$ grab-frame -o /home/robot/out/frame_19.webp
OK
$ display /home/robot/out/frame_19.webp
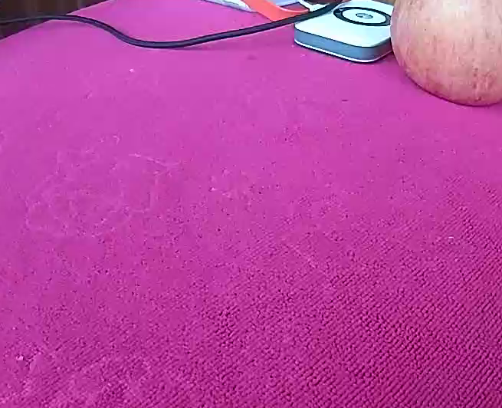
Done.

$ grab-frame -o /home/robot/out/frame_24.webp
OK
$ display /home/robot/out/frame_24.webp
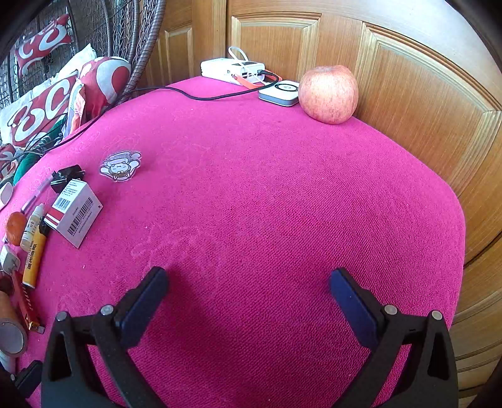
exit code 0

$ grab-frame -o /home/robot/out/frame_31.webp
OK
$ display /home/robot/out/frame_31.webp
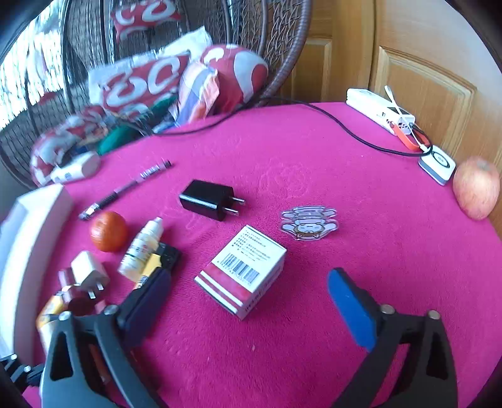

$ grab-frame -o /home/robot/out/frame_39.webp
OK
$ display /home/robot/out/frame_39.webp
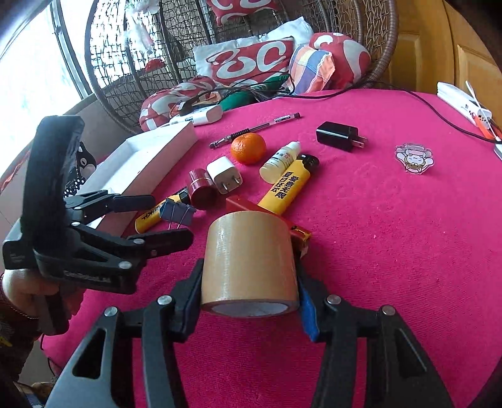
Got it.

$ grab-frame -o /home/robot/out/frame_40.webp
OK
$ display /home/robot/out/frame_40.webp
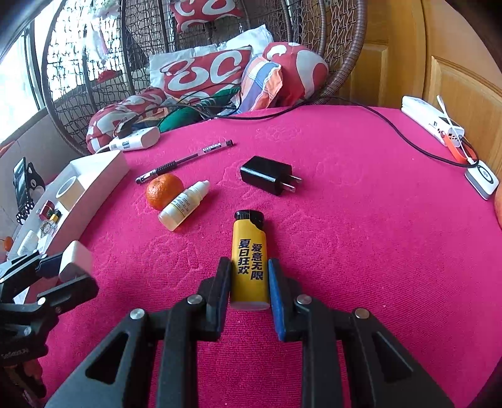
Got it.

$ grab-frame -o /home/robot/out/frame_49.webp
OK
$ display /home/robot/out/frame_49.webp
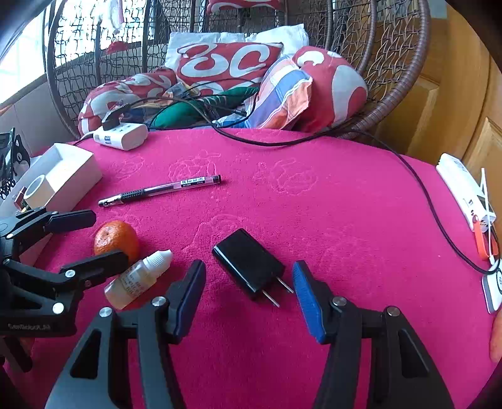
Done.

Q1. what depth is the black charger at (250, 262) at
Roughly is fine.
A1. 12 cm

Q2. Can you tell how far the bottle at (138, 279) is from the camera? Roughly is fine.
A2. 11 cm

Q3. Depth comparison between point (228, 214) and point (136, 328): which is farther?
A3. Point (228, 214)

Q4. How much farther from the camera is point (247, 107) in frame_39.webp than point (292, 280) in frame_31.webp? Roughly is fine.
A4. 24 cm

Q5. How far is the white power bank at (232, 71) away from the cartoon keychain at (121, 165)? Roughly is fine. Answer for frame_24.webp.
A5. 28 cm

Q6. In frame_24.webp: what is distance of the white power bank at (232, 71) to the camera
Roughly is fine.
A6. 30 cm

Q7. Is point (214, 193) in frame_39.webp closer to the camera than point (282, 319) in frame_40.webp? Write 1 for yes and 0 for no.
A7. 0

